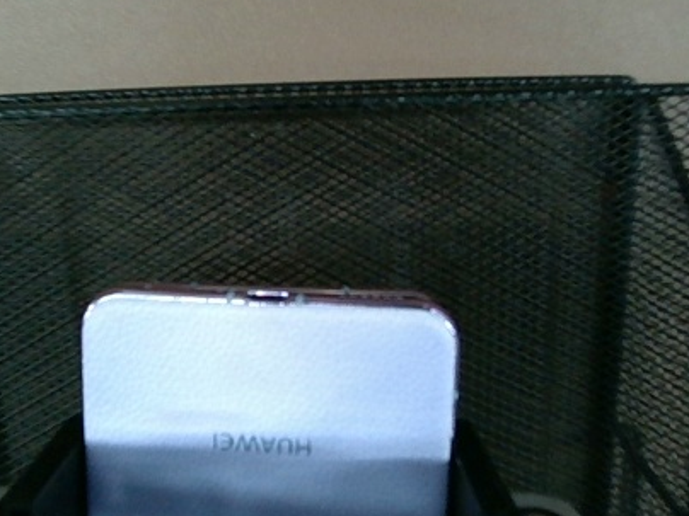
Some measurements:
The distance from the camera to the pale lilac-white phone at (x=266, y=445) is fourteen centimetres.
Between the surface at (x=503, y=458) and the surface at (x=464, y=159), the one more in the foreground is the surface at (x=464, y=159).
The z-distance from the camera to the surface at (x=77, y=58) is twenty-two centimetres.
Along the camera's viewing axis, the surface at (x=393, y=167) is twenty-three centimetres out.
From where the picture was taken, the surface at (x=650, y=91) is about twenty-two centimetres away.
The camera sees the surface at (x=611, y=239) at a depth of twenty-four centimetres.
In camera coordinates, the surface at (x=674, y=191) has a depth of twenty-one centimetres.
